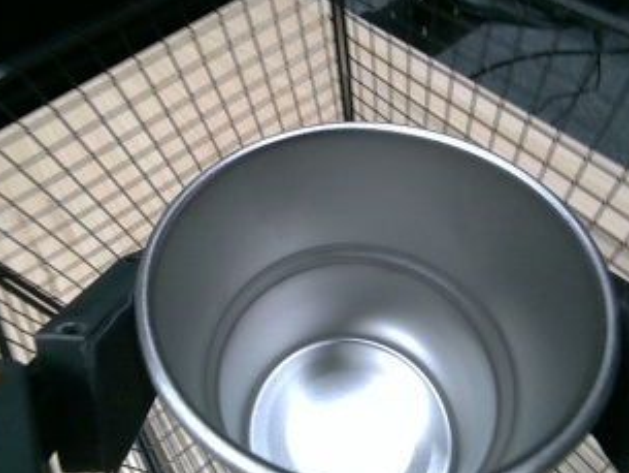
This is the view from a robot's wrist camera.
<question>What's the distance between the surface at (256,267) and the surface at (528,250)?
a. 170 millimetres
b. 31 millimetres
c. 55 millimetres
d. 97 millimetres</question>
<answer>c</answer>
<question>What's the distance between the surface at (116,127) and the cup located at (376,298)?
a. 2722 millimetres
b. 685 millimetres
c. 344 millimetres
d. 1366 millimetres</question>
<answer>c</answer>
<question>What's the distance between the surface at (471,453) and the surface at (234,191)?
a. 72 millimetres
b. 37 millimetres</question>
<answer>a</answer>
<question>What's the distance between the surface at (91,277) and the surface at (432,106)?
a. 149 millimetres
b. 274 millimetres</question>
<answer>b</answer>
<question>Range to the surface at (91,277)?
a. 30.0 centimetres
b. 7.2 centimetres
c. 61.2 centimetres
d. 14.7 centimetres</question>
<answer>a</answer>
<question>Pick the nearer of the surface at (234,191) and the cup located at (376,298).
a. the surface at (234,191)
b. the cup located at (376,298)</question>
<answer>a</answer>
